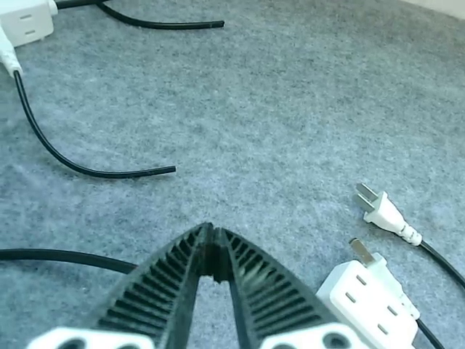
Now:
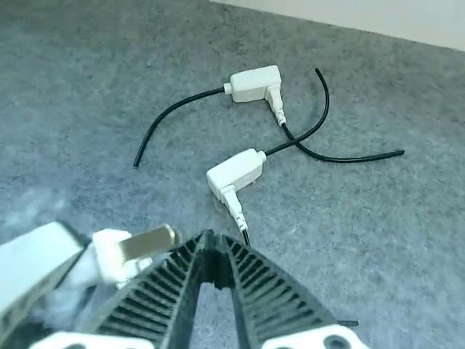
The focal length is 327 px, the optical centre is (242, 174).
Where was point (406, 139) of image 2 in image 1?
[222, 18]
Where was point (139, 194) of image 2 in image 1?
out of view
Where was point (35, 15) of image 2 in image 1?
out of view
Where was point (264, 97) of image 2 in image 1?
out of view
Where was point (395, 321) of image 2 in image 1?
[220, 169]
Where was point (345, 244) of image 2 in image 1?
[160, 103]
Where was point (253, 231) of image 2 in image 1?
[34, 91]
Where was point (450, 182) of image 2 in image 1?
[267, 52]
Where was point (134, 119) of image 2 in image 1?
out of view
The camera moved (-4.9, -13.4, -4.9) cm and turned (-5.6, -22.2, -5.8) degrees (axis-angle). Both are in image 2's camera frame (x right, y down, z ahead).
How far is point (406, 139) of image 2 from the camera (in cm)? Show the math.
Match in image 1: (222, 18)
Lens distortion: small
With the camera's turn undone = (222, 18) rotated by (5.6, 22.2, 5.8) degrees = (376, -30)
Shift in y = -30 - 139 = -169 px
Pixels from centre = -30 - 174 = -204 px
Depth = (focal length × move down - pixels from centre × move ahead) / shift = (327 × (-13.4) - (-204) × (-4.9)) / (-169) = (-4381.8 - 999.6) / (-169) = -5381.4 / (-169) = 31.8 cm
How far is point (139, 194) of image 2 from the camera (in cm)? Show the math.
Match in image 1: out of view, so can't triangulate
Estimated depth ≈ 30.6 cm
